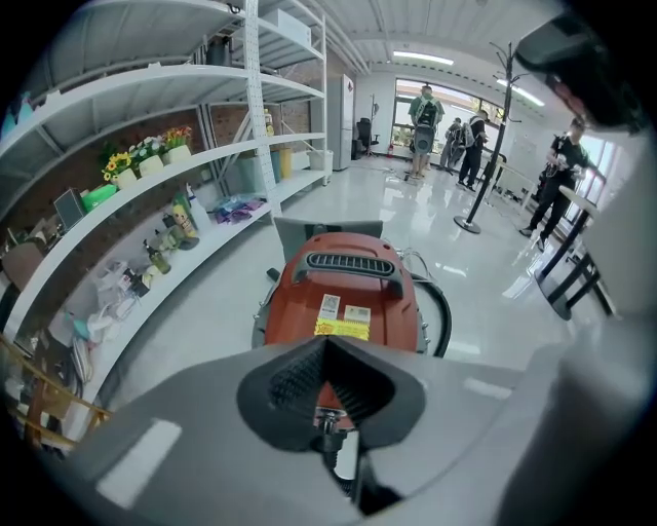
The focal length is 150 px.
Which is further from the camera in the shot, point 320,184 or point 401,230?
point 320,184

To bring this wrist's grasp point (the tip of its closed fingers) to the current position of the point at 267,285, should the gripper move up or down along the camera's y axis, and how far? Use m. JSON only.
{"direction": "down", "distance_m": 0.038}

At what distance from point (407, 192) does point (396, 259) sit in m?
1.939

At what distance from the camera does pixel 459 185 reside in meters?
2.390

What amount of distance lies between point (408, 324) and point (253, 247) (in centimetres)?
99.5

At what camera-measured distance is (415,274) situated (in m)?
0.738

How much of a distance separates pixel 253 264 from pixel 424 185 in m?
2.582

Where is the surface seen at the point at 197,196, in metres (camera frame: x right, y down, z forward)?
(-1.039, -0.557, 0.955)

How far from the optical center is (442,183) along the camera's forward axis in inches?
90.50

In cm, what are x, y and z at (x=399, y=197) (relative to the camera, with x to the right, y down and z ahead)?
(78.8, -76.4, 154.8)

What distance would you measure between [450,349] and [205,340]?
3.325ft

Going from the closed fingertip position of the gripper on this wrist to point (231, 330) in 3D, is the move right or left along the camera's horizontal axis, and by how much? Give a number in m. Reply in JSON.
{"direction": "left", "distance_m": 0.418}

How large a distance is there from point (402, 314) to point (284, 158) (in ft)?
5.384

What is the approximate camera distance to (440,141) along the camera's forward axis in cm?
335.4

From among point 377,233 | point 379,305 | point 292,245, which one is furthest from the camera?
point 292,245

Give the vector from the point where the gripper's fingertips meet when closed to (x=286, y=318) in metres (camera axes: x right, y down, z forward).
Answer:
(-0.058, 0.010, 0.069)

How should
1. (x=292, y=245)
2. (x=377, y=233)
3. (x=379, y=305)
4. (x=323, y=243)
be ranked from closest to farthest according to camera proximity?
(x=379, y=305)
(x=323, y=243)
(x=377, y=233)
(x=292, y=245)

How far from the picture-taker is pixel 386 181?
200.2cm

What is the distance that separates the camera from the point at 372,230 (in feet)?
1.155

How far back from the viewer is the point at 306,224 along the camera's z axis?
35.2 centimetres

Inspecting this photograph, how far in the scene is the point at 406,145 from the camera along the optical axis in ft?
12.256

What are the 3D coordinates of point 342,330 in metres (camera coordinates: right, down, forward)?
(0.015, 0.071, 0.166)

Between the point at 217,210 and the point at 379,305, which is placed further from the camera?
the point at 217,210

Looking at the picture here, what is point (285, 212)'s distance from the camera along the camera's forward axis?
1.288 metres

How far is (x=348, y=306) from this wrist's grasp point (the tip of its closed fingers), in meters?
0.074

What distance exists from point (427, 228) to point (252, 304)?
1323 mm

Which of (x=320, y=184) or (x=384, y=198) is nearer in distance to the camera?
(x=384, y=198)
